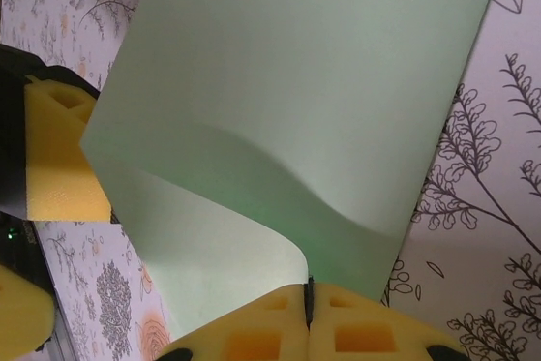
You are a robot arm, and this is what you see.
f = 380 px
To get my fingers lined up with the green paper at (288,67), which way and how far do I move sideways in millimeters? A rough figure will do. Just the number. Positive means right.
-5
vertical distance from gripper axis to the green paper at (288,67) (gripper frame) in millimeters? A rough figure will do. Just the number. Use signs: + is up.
51
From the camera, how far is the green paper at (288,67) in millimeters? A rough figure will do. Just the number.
104
